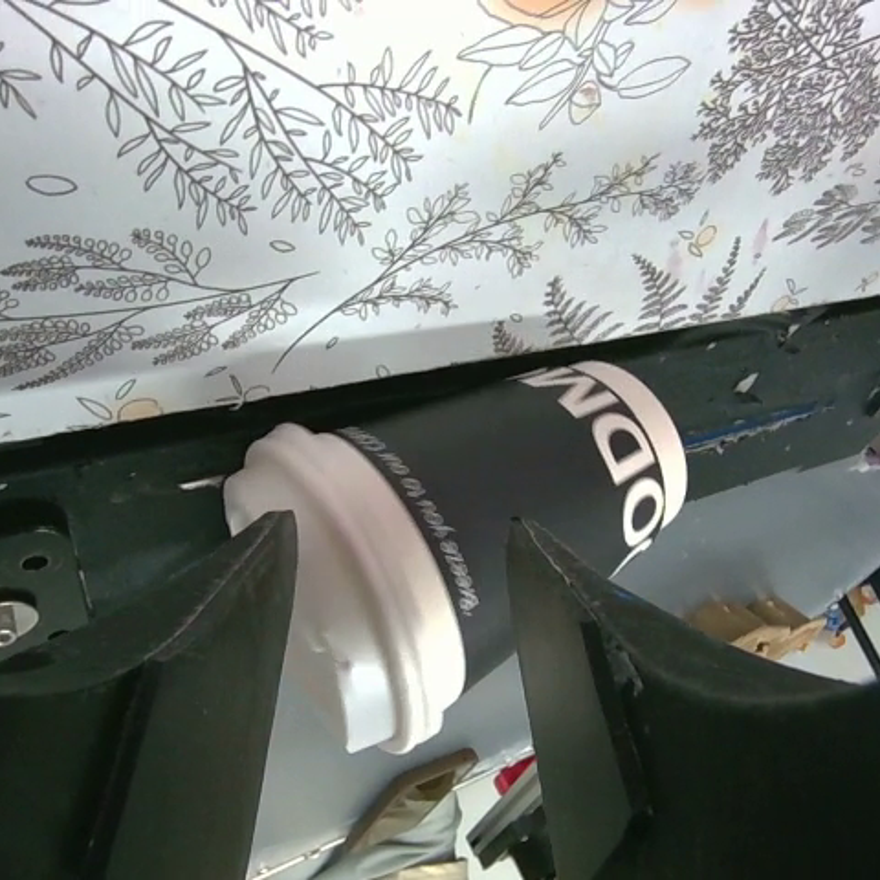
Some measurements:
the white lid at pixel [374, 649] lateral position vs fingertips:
Left by 0.6 cm.
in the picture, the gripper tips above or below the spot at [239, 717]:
Above.
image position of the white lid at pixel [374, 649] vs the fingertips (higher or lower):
Lower.
